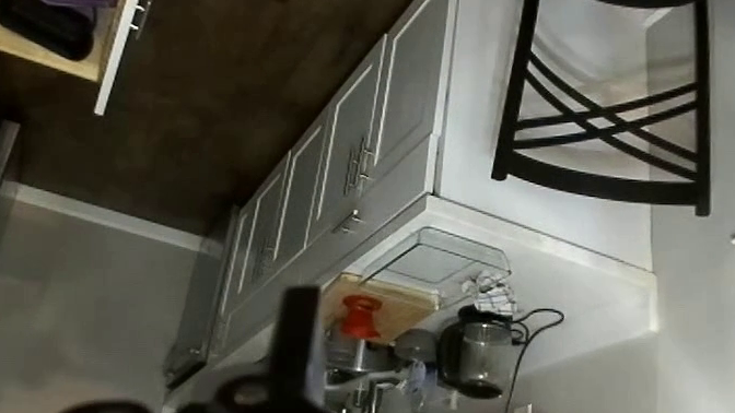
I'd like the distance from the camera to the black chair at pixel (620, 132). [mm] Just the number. 1831
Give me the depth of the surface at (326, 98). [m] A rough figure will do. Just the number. 2.97
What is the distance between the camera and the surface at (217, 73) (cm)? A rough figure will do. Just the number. 290
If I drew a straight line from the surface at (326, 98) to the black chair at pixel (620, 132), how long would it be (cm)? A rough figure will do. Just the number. 137
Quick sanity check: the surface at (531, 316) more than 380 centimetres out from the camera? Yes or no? no
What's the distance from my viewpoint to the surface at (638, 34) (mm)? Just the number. 2171
